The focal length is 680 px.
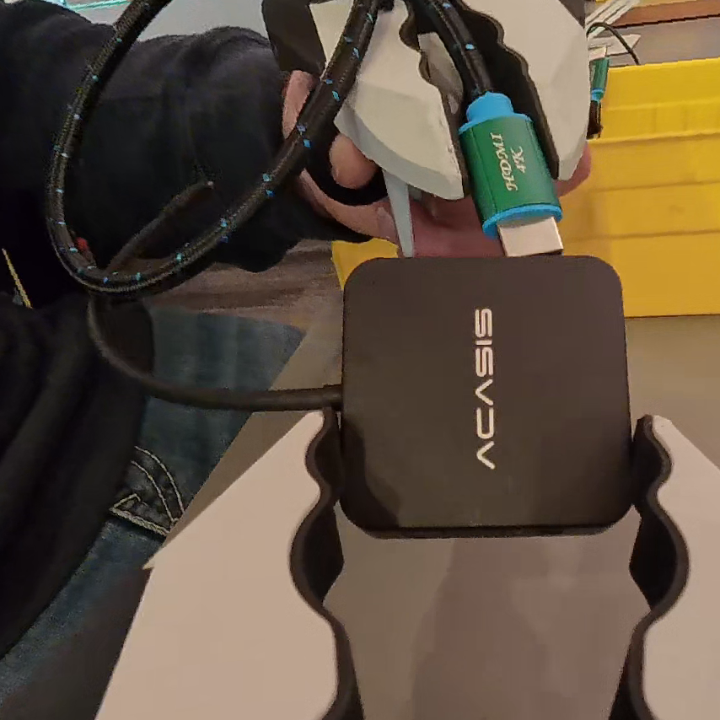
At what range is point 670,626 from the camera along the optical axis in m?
0.07

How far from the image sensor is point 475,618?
0.22 metres

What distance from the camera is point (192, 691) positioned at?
0.238 feet

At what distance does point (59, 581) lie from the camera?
12.21 inches

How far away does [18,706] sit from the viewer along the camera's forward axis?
0.243 feet

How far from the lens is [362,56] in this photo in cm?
18.6
